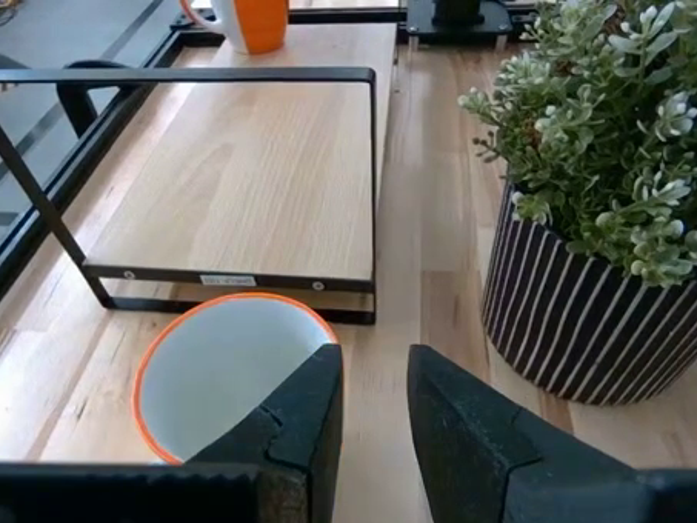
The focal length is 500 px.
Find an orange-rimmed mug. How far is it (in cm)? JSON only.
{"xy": [237, 343], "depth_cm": 24.1}
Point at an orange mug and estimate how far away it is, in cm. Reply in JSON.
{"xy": [262, 39], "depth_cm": 53.6}
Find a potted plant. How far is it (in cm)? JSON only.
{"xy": [651, 114], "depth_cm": 18.7}
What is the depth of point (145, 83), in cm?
23.1
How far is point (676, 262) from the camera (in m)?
0.172
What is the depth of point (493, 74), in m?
0.579
